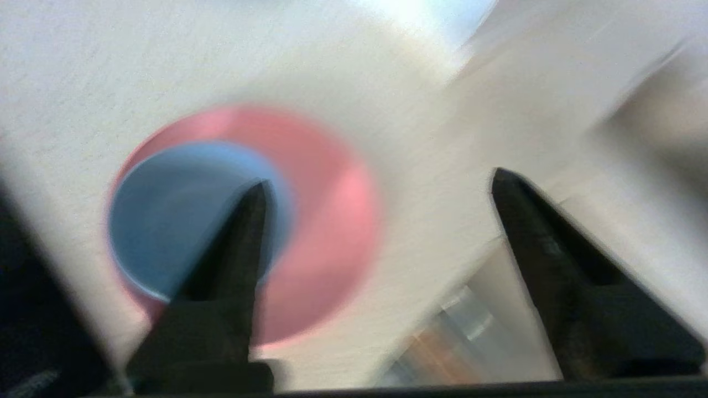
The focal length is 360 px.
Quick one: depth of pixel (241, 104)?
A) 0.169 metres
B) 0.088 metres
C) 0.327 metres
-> C
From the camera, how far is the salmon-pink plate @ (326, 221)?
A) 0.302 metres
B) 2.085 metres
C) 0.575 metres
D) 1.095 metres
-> A
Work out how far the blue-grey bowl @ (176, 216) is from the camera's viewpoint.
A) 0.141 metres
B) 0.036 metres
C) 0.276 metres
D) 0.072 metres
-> C
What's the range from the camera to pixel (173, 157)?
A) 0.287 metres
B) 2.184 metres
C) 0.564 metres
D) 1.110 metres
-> A
